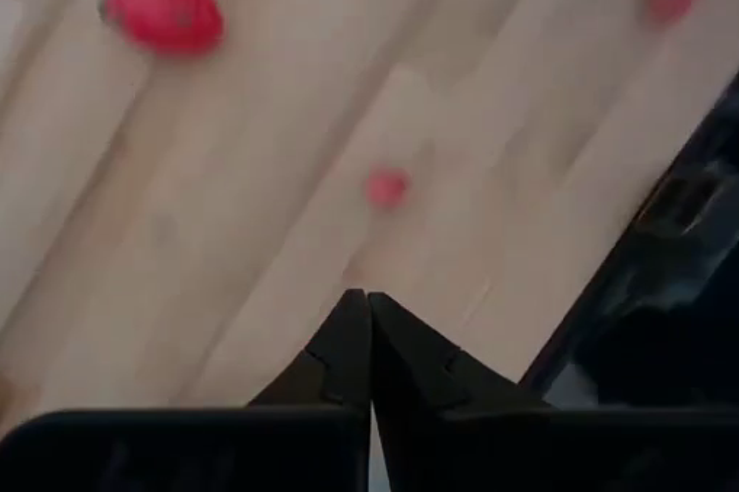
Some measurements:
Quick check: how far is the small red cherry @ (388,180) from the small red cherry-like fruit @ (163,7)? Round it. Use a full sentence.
Taking depth into account, the small red cherry @ (388,180) and the small red cherry-like fruit @ (163,7) are 18 centimetres apart.

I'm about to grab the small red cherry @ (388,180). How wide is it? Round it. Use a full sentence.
The true width of the small red cherry @ (388,180) is 3 centimetres.

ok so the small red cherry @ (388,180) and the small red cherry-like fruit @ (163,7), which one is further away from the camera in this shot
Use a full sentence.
Of the small red cherry @ (388,180) and the small red cherry-like fruit @ (163,7), the one sitting further away is the small red cherry.

